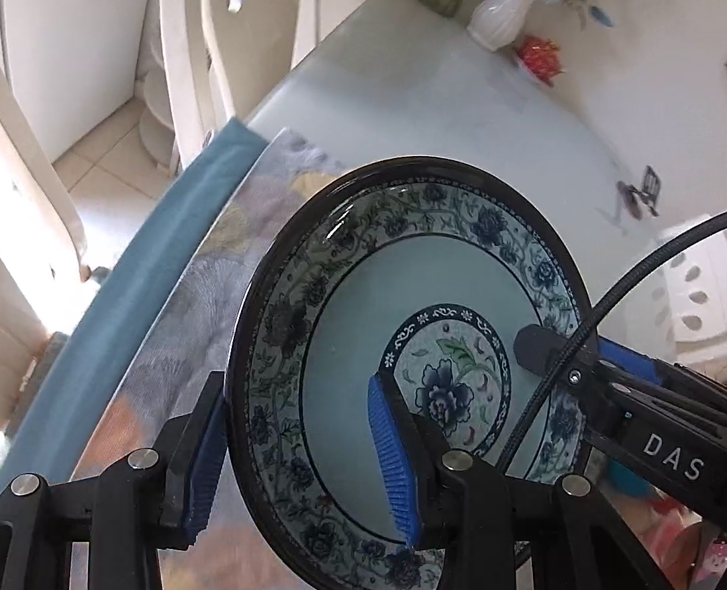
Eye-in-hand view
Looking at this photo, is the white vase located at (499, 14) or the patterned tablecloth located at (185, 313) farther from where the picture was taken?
white vase
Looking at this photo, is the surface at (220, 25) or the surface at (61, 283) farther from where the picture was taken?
surface at (61, 283)
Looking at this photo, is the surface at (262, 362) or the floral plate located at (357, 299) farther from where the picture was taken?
floral plate located at (357, 299)
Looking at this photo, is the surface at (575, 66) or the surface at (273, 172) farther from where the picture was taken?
surface at (575, 66)
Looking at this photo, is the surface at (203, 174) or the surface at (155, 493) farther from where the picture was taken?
surface at (203, 174)
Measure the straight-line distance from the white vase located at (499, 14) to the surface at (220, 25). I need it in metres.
0.539
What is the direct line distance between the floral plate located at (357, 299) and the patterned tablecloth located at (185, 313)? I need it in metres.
0.102
